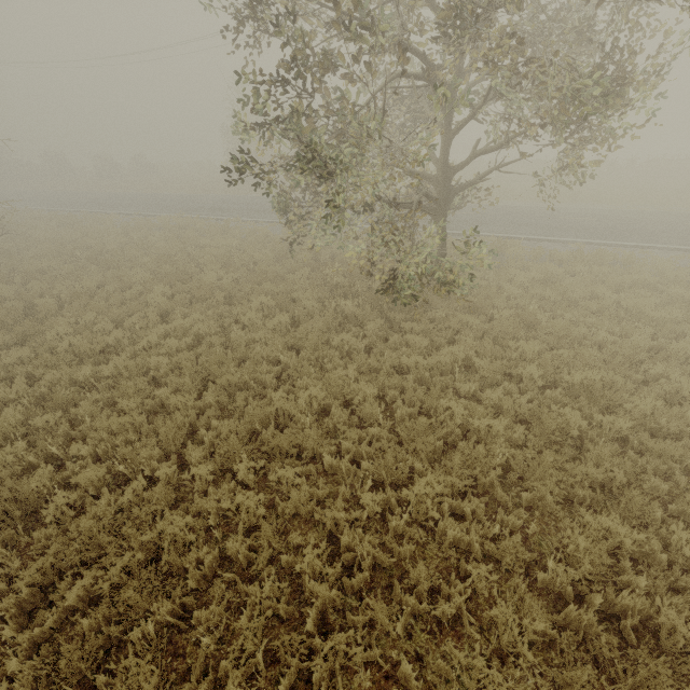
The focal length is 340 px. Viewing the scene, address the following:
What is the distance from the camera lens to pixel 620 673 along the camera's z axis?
3283mm

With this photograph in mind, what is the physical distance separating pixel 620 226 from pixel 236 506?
19.4 metres

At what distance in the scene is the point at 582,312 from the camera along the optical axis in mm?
9273

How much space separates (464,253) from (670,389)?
4793 millimetres

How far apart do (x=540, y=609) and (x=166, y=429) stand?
5783mm

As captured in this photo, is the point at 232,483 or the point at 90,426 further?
the point at 90,426

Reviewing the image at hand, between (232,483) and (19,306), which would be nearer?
(232,483)

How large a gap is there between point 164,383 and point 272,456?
362 cm

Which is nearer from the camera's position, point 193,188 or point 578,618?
point 578,618

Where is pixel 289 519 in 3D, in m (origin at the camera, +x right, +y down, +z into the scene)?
(-0.80, 2.52, 4.99)

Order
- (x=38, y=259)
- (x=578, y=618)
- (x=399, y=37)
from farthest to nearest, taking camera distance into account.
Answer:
(x=38, y=259), (x=399, y=37), (x=578, y=618)

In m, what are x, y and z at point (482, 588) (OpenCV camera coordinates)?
(1.65, 2.91, 4.13)

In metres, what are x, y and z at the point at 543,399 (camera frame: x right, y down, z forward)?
(3.88, 1.06, 6.73)

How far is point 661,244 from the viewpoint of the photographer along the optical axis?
13852mm

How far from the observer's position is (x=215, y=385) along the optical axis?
282 inches

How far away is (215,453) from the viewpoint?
6051mm

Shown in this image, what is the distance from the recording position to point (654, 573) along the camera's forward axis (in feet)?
13.6

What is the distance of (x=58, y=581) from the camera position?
425 cm

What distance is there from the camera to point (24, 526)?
16.5ft

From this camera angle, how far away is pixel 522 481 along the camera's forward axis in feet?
17.7

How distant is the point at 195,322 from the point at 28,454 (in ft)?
16.8

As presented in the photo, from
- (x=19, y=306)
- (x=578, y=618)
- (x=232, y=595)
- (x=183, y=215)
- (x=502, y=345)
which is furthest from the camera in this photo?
(x=183, y=215)
